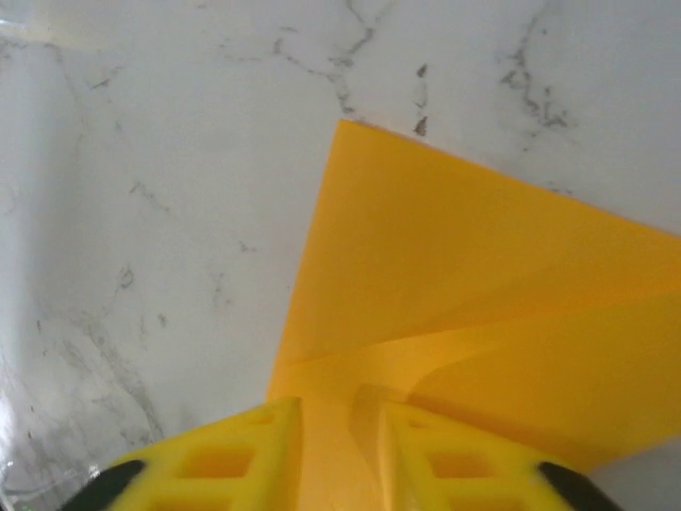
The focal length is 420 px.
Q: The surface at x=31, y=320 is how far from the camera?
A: 240 mm from the camera.
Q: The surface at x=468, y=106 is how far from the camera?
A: 74 mm from the camera.
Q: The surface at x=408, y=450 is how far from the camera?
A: 68 mm from the camera.
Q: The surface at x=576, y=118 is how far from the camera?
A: 64 mm from the camera.
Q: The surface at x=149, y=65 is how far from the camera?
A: 129 mm from the camera.
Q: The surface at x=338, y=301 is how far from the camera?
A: 95 mm from the camera.
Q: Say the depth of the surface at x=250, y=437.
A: Roughly 72 mm.
